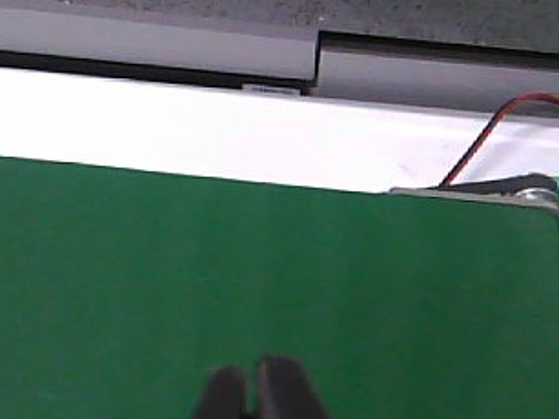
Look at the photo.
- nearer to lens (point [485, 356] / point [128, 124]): point [485, 356]
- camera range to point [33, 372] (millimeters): 316
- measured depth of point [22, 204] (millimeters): 385
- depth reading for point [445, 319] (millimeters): 349
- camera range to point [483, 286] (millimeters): 364
